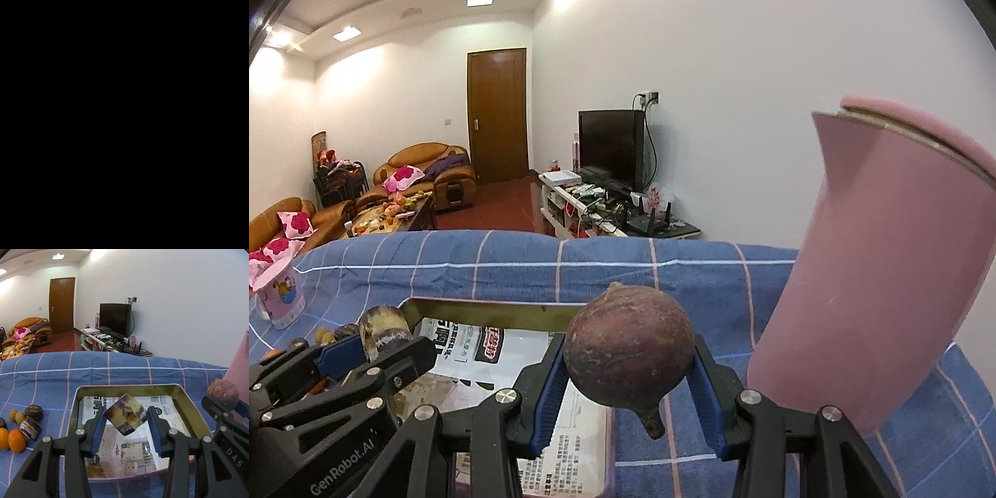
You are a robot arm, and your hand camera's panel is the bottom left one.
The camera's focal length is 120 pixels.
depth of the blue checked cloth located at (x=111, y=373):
0.25 m.
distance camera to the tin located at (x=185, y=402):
0.20 m.
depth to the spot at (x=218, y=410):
0.10 m.
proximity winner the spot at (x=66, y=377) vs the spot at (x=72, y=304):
The spot at (x=66, y=377).
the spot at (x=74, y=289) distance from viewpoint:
3.08 m.
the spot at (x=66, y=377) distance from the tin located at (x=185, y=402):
0.25 m.
